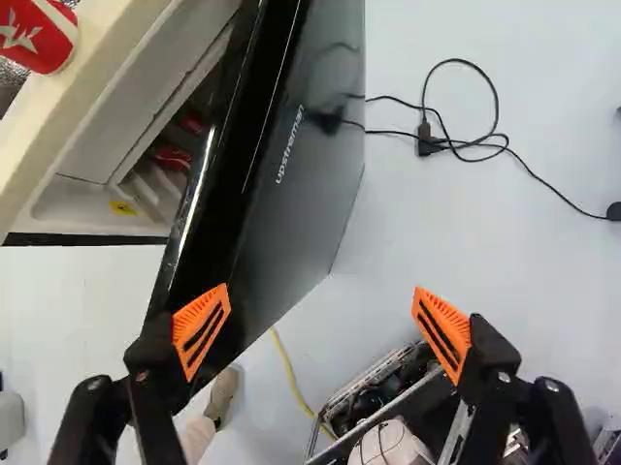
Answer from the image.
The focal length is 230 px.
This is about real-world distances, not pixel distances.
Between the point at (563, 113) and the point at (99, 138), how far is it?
1.299 meters
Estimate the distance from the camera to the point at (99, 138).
0.277 meters
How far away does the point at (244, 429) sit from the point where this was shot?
0.984 meters
